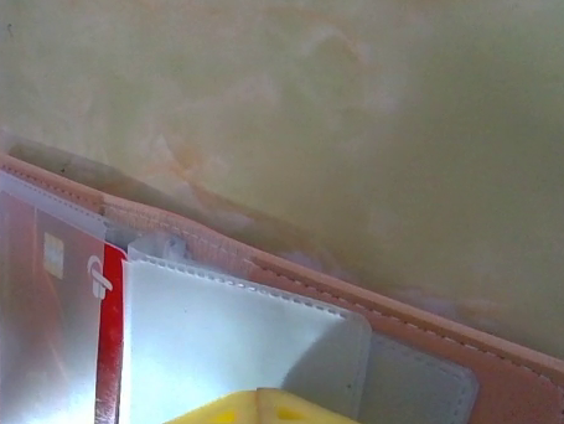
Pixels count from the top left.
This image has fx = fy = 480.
Question: How distant is point (255, 57) from point (372, 212) in centimeters? Just the number.
Answer: 4

Question: How distant is point (236, 368) from point (433, 134) in centimeters? Just the number.
Answer: 6

Question: How distant is point (527, 177) from point (340, 200) in centimeters? Just the number.
Answer: 3

Question: What's the range from the camera to point (340, 200) in centimeters? Just the number.
Answer: 9

Question: Distance of point (372, 212) from the lens in centimeters? Just the number.
Answer: 9

Question: Is point (527, 177) less than 10 cm away from where the picture was taken? Answer yes or no.
Answer: yes

Question: What is the depth value of point (236, 368) in centimeters? Just the number.
Answer: 10

